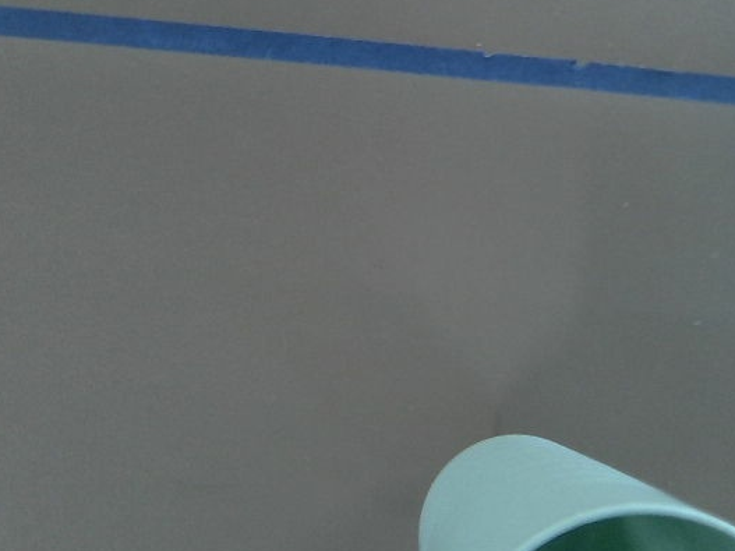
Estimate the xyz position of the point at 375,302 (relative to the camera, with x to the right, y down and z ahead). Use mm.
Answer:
(3, 9, 224)

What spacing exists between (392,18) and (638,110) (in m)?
0.09

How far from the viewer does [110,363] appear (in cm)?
22.2

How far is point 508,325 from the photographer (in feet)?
0.74

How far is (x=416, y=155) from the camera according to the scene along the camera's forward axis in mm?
223

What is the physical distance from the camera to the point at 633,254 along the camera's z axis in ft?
0.74

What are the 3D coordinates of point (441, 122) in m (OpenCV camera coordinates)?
(0.026, -0.053, 0.223)

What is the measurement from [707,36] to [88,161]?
0.719 feet

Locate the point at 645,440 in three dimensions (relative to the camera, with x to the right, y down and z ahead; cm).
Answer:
(9.8, 5.8, 22.8)

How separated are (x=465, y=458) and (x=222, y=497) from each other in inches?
3.30

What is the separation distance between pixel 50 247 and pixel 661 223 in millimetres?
210

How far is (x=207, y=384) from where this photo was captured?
223 millimetres

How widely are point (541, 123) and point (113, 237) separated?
0.15 metres

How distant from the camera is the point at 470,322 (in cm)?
22.5

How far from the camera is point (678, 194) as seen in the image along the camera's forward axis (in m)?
0.23

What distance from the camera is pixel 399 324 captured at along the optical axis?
224mm

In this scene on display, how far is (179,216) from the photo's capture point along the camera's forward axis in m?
0.22

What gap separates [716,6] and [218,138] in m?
0.18
